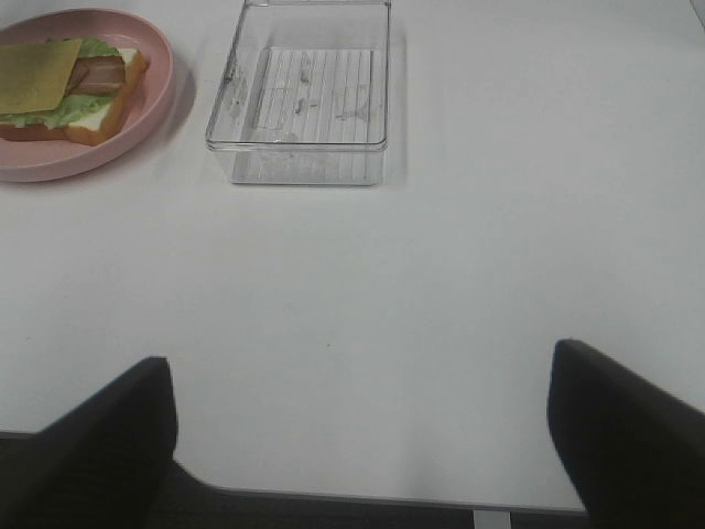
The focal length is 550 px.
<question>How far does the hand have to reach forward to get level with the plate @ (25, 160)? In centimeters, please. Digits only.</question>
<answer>34.9</answer>
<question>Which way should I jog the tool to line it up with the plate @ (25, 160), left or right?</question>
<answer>left</answer>
